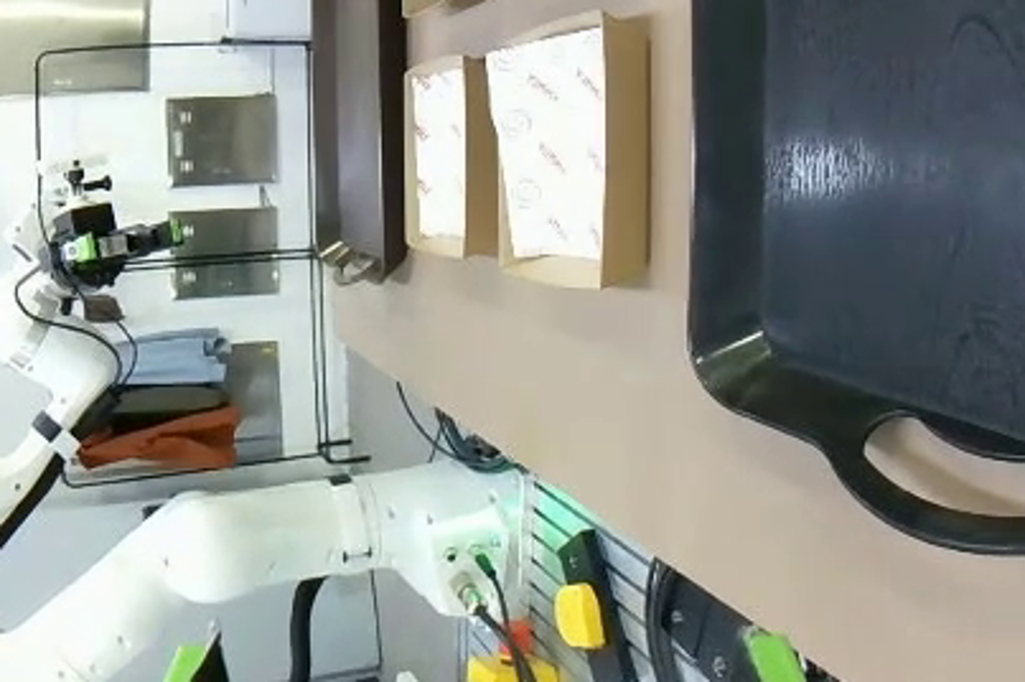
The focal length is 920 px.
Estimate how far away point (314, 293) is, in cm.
447.8
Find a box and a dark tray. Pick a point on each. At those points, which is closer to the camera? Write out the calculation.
Box: pixel (573, 125), depth ≈ 49.5 cm
Dark tray: pixel (352, 13), depth ≈ 92.7 cm
Compare the depths: 49.5 < 92.7
Answer: box
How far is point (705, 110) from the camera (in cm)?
36.7
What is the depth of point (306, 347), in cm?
449.8
